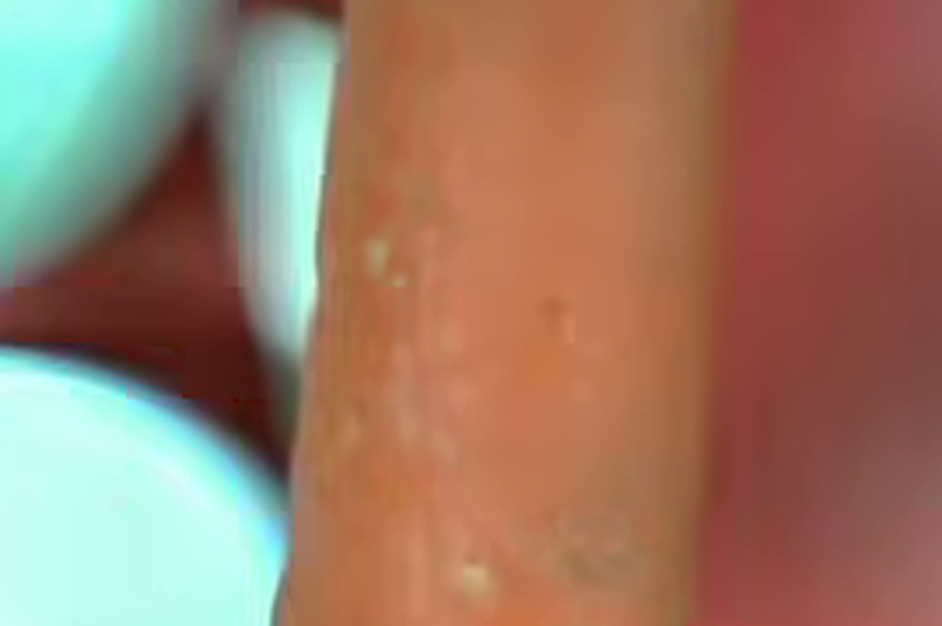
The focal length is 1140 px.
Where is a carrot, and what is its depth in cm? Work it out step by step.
Location: (499, 365)
Opposite edges: (297, 452), (702, 485)
Size in pixels = sqrt((702 - 297)**2 + (485 - 452)**2) = 406 px
Physical size ~ 2.9 cm
Distance = focal length * physical size / size in pixels = 1140 * 2.9 / 406 = 8.1 cm
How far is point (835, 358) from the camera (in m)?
0.221
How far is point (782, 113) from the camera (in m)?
0.202
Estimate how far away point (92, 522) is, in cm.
21.2
